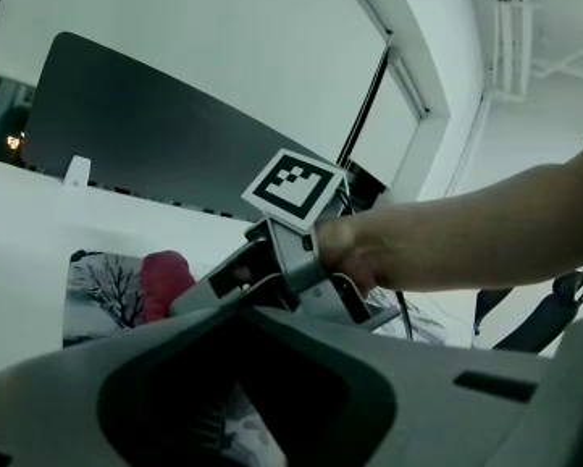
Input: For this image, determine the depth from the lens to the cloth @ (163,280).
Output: Around 20.6 cm.
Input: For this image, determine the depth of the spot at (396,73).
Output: Around 121.3 cm.
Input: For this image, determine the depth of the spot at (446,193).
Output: Around 247.8 cm.
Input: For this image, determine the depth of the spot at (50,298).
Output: Around 15.5 cm.
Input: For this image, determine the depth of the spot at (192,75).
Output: Around 50.9 cm.
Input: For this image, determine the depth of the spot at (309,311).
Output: Around 18.2 cm.
